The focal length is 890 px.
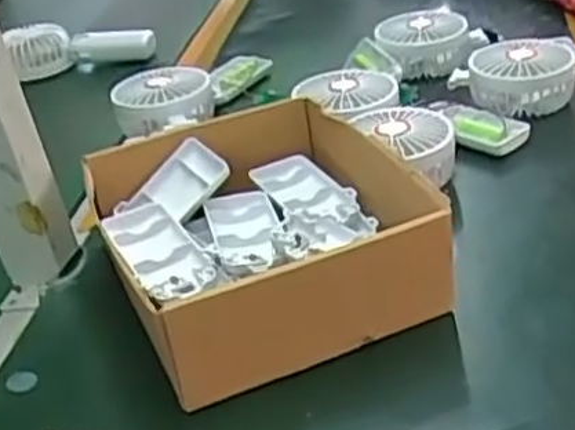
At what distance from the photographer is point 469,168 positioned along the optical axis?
0.673m

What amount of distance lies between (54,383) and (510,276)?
0.283 meters

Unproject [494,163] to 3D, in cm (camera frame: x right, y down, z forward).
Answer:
(15.9, -4.0, 67.9)

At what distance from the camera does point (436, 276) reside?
0.514 meters

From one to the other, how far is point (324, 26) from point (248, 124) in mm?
434

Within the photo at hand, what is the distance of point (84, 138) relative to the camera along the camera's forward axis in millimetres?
1088

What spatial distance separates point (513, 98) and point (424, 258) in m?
0.282

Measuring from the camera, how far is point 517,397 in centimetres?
46.1

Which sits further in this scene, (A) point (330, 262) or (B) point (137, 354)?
(B) point (137, 354)

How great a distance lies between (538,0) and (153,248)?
1.907 feet

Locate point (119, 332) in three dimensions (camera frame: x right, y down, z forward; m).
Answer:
(-0.103, 0.072, 0.556)

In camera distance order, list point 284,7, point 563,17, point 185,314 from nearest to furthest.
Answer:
point 185,314 → point 563,17 → point 284,7

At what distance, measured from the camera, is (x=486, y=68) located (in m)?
0.745

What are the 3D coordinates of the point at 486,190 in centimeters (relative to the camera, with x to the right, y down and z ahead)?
(14.5, -1.8, 64.5)

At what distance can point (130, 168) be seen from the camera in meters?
0.620

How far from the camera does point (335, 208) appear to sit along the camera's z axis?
1.989ft

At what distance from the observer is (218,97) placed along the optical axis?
832mm

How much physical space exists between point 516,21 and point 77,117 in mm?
512

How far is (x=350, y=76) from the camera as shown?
0.742m

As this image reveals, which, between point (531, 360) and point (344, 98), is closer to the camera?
point (531, 360)

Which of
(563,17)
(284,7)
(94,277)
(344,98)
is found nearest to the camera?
(94,277)

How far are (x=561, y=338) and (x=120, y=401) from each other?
0.252m
